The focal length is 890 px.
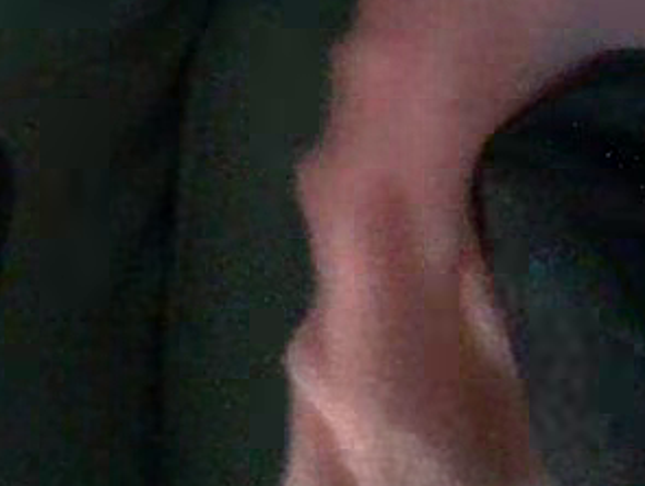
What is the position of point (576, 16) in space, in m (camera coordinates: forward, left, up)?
(0.106, -0.029, 0.027)

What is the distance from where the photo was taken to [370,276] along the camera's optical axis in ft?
0.34

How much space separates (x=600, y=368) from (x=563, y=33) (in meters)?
0.04

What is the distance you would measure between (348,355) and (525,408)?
0.02 meters

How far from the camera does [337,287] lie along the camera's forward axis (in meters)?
0.11

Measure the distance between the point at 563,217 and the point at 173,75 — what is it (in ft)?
0.51

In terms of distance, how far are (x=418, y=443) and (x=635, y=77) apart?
0.05 meters

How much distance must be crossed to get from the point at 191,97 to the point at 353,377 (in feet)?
0.46

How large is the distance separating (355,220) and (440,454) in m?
0.03

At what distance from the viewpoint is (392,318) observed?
10.4cm

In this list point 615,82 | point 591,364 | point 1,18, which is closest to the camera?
point 591,364

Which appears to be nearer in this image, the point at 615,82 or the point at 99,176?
the point at 615,82

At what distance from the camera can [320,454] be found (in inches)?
4.33

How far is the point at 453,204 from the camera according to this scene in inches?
4.09

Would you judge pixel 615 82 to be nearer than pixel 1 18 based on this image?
Yes

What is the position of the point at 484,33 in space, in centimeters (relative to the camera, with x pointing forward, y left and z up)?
(10.6, -1.9, 2.5)

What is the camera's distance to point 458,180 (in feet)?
0.34

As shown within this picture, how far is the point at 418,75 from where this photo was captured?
0.352ft

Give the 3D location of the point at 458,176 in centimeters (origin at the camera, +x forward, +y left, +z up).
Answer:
(10.4, -1.5, 0.8)

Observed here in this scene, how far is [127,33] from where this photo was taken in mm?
208

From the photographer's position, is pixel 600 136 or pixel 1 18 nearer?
pixel 600 136

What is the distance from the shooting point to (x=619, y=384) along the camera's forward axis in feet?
0.24

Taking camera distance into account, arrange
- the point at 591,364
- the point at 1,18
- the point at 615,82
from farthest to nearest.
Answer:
the point at 1,18 > the point at 615,82 > the point at 591,364
